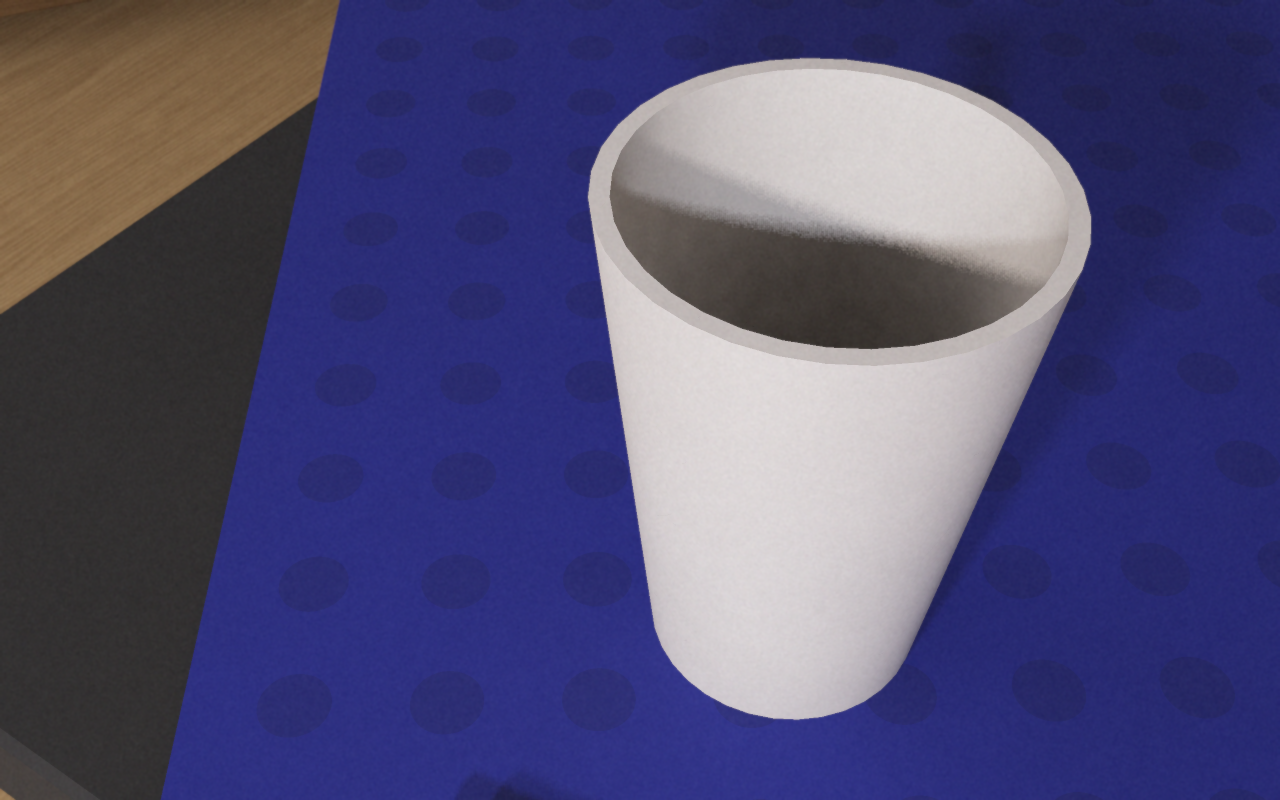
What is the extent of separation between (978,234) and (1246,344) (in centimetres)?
12.7

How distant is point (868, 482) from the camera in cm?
19.9

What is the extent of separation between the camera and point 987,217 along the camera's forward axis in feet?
0.738

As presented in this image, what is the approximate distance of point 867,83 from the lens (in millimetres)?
227

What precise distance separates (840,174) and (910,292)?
0.024 m

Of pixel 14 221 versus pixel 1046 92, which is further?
pixel 14 221

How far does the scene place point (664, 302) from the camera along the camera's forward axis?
0.614 ft

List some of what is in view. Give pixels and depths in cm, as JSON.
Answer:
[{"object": "cup", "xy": [805, 444], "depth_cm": 19.3}]

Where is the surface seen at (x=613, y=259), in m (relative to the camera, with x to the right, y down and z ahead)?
(-0.004, -0.019, 0.193)

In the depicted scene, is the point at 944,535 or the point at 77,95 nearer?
the point at 944,535

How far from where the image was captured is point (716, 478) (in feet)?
0.676

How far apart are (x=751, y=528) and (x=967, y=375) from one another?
0.042m

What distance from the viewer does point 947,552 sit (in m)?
0.231

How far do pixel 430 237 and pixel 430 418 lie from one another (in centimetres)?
6.1

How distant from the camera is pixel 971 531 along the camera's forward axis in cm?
28.5

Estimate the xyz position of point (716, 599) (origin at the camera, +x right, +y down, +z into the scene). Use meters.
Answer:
(0.012, 0.032, 0.231)

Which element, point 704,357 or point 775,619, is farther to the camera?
point 775,619

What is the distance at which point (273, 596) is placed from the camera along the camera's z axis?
27.2 cm
